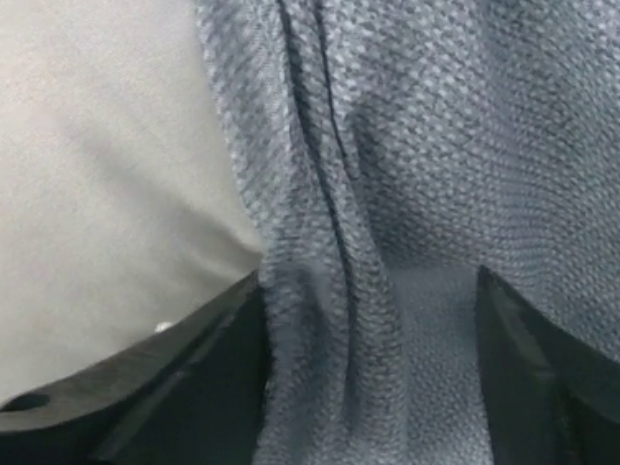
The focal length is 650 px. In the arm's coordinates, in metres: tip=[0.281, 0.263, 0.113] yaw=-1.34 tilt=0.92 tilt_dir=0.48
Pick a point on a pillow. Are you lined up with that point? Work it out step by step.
Pillow: pixel (48, 206)
Spot straight below the gripper: (373, 287)
Gap right in the picture ≈ -0.050 m
Gap up in the picture ≈ 0.018 m
Picture right, in the arm's axes = (cos(yaw), sin(yaw)) = (cos(-1.34), sin(-1.34)) = (0.229, -0.973)
Picture up, in the arm's axes = (-sin(yaw), cos(yaw)) = (0.973, 0.229)
Move = gap right * picture right + gap up * picture up = -0.050 * (0.229, -0.973) + 0.018 * (0.973, 0.229) = (0.006, 0.053) m
New position = tip + move = (0.281, 0.263) + (0.006, 0.053) = (0.287, 0.316) m
Length of the move = sqrt(0.006^2 + 0.053^2) = 0.053 m
Lined up (within 0.02 m)? 0.053 >= 0.02, so no
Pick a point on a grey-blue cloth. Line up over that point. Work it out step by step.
Grey-blue cloth: pixel (472, 58)
Spot straight below the gripper: (373, 287)
Gap right in the picture ≈ 0.025 m
Gap up in the picture ≈ 0.050 m
Picture right, in the arm's axes = (cos(yaw), sin(yaw)) = (cos(-1.34), sin(-1.34)) = (0.229, -0.973)
Picture up, in the arm's axes = (-sin(yaw), cos(yaw)) = (0.973, 0.229)
Move = gap right * picture right + gap up * picture up = 0.025 * (0.229, -0.973) + 0.050 * (0.973, 0.229) = (0.054, -0.013) m
New position = tip + move = (0.281, 0.263) + (0.054, -0.013) = (0.335, 0.250) m
Length of the move = sqrt(0.054^2 + (-0.013)^2) = 0.056 m
Lined up before the move (within 0.02 m)? 0.056 >= 0.02, so no
